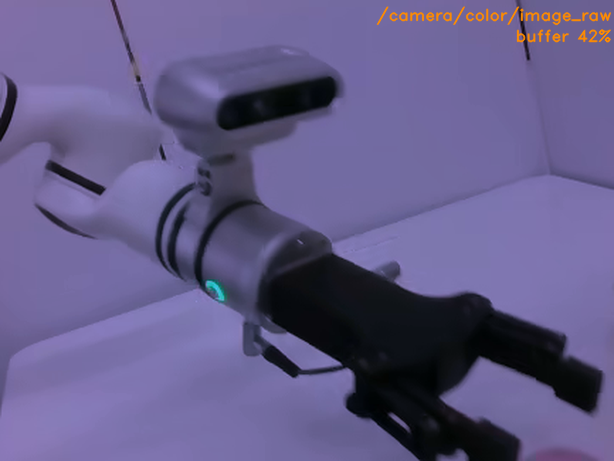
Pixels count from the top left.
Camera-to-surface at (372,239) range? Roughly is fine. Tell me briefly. The surface at (372,239) sits 89 cm from the camera.
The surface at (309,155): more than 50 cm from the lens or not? yep
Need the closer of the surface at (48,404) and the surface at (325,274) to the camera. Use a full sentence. The surface at (48,404) and the surface at (325,274) differ in depth, and the closer of them is the surface at (325,274).
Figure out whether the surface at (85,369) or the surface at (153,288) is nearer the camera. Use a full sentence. The nearer to the camera, of the surface at (153,288) and the surface at (85,369), is the surface at (85,369).
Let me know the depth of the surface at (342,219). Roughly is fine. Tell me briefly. The surface at (342,219) sits 90 cm from the camera.
